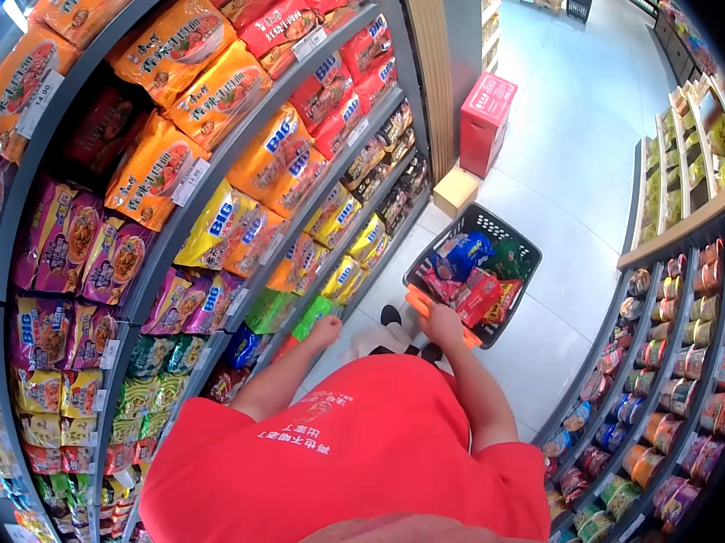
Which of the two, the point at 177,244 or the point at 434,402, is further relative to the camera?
the point at 177,244

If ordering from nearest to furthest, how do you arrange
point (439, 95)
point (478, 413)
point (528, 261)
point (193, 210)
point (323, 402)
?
point (323, 402), point (478, 413), point (193, 210), point (439, 95), point (528, 261)

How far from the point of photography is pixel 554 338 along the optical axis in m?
1.195

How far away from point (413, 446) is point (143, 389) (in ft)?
2.634

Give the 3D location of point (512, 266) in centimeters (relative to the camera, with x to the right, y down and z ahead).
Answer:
(58.4, -1.9, 96.8)

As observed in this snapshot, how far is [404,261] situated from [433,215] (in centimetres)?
30.5

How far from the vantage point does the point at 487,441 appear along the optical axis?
341 millimetres

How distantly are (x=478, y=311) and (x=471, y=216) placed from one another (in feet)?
1.317

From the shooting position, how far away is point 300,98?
1.747ft

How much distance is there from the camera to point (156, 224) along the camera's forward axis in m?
0.437

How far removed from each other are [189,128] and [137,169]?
0.124 meters

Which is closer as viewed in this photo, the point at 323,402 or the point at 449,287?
the point at 323,402

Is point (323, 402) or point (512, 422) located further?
point (512, 422)

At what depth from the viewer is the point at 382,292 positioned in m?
1.516

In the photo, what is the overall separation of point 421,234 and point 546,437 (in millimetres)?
1318

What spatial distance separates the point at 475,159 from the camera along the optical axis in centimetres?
134.8

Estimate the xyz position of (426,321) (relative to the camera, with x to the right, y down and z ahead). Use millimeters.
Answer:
(157, 120, 659)

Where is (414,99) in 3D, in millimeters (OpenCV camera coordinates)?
(199, -617, 857)

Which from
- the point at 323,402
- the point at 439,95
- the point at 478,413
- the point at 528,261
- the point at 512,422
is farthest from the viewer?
the point at 528,261

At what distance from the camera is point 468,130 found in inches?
46.38

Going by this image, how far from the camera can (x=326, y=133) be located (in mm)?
688

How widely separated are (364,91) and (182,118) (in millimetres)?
529

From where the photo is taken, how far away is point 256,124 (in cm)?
48.0
